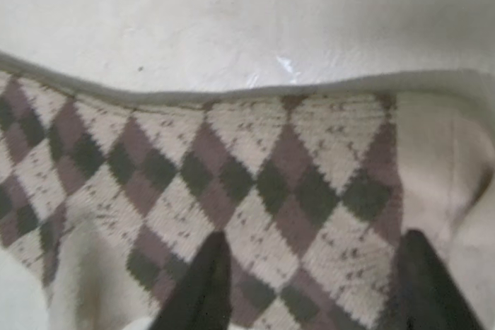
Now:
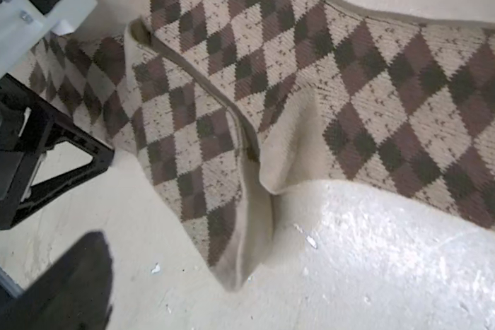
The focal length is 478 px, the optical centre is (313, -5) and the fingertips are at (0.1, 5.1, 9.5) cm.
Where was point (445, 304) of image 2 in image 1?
out of view
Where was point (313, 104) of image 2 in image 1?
[99, 239]
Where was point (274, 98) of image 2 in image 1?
[50, 239]
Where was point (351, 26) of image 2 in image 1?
[118, 126]
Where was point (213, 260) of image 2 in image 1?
out of view
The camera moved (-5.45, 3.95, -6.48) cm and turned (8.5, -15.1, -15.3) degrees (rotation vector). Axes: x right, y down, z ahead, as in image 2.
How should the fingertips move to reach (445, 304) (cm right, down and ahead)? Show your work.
Same point in image 1: out of view, so can't triangulate
Estimated depth ≈ 20.7 cm
Right of the camera ≈ 5.7 cm
Down from the camera ≈ 12.5 cm
Offset = (right, down, depth) − fingertips = (5.7, 12.5, 20.7) − (0.1, 5.1, 9.5) = (5.6, 7.4, 11.2) cm
If I closed now, would that point be between the fingertips? no
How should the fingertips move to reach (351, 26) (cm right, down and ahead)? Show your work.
Same point in image 1: (118, 126)
Lens distortion: small
With the camera's turn undone = (118, 126) rotated by (-8.5, 15.1, 15.3) degrees = (212, 153)
Shift in x = 212 − 351 = -139 px
Pixels from centre = 212 − 313 = -101 px
Depth = (focal length × move right − pixels from centre × move ahead) / shift = (478 × (-5.45) − (-101) × (-6.48)) / (-139) = (-2605.1 − 654.48) / (-139) = -3259.58 / (-139) = 23.5 cm
Right of the camera = (x − centre x) × depth / focal length = (351 − 313) × 23.5 / 478 = 1.9 cm
Down from the camera = (y − centre y) × depth / focal length = (26 − (-5)) × 23.5 / 478 = 1.5 cm
Offset = (right, down, depth) − fingertips = (1.9, 1.5, 23.5) − (0.1, 5.1, 9.5) = (1.8, -3.6, 14.0) cm
If I closed now, would that point be between the fingertips? no
